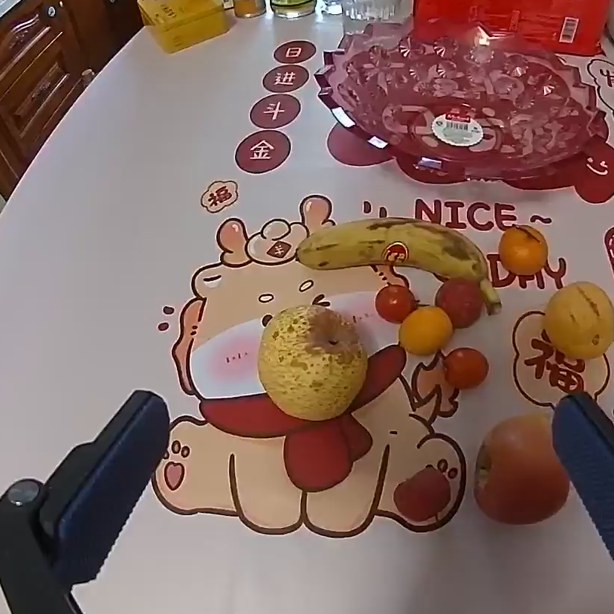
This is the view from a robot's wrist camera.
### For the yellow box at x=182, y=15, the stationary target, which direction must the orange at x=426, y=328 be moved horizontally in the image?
left

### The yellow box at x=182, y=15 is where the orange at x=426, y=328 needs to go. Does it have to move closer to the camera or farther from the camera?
farther

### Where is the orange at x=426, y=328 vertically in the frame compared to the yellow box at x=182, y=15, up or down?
down

